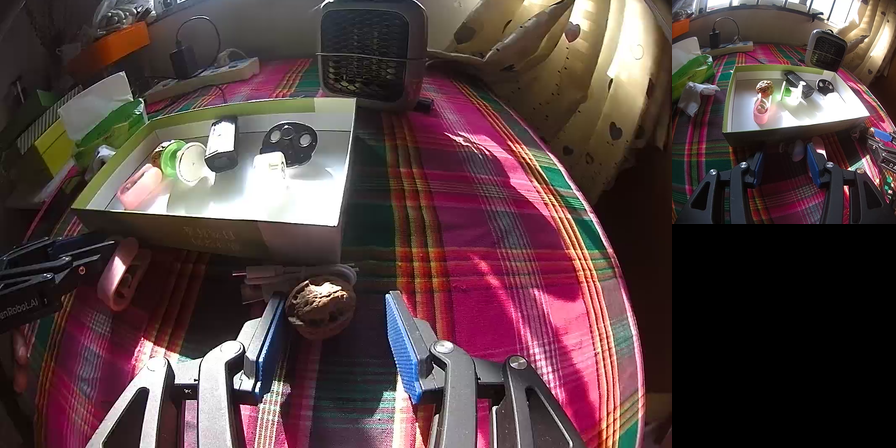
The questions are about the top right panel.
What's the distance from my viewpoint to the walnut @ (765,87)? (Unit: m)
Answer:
The camera sees the walnut @ (765,87) at a depth of 0.165m.
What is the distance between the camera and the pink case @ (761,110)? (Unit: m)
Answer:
The camera's distance to the pink case @ (761,110) comes out to 0.141m.
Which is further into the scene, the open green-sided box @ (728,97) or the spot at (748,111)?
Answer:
Out of the open green-sided box @ (728,97) and the spot at (748,111), the one further from the camera is the spot at (748,111).
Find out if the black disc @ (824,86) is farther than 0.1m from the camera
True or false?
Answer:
True
